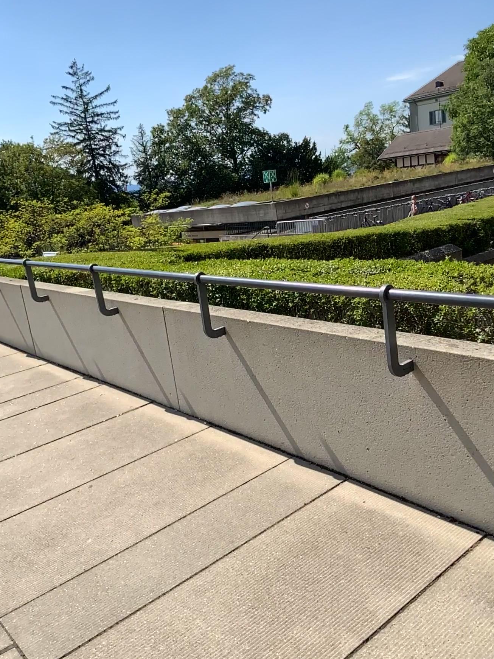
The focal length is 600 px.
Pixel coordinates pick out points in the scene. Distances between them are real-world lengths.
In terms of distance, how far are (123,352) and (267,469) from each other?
189 centimetres

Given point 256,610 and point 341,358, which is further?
point 341,358

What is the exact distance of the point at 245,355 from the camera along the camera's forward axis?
3.54 meters

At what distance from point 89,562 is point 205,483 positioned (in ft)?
2.52

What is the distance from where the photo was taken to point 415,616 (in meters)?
2.12

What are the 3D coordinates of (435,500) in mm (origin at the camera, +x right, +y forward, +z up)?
(852, 2743, -774)

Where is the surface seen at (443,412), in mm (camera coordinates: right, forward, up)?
(838, 2579, -354)

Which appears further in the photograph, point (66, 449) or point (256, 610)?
point (66, 449)

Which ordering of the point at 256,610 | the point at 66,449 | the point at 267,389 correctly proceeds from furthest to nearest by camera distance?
the point at 66,449 → the point at 267,389 → the point at 256,610

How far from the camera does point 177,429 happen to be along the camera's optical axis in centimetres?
401

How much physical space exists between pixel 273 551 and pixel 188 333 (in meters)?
1.74

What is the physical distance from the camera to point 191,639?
84.5 inches

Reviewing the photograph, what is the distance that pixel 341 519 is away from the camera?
2737mm

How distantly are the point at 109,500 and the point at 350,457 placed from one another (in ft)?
4.17

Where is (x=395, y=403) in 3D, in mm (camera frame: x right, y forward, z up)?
(681, 2774, -342)

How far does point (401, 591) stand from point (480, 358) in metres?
0.94

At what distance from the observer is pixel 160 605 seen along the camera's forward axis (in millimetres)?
2333

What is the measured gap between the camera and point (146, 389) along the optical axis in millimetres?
4572

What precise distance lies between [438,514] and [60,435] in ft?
8.15

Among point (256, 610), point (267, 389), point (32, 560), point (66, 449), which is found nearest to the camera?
point (256, 610)

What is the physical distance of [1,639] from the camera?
2261mm

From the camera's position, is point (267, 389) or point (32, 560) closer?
point (32, 560)

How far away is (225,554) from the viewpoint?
8.51ft
